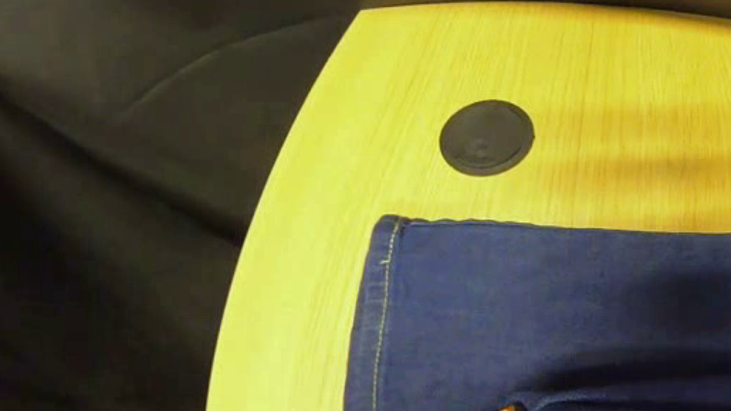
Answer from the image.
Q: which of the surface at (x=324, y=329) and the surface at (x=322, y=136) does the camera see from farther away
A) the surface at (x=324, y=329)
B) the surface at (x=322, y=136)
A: B
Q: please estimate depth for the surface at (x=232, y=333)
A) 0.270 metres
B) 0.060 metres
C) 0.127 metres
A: A
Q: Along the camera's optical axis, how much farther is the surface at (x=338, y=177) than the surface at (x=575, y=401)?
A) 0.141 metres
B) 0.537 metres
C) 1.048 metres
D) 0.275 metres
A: A
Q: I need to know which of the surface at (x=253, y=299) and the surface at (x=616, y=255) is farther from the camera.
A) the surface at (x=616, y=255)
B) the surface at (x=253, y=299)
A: B
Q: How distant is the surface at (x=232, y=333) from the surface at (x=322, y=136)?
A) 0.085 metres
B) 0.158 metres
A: B
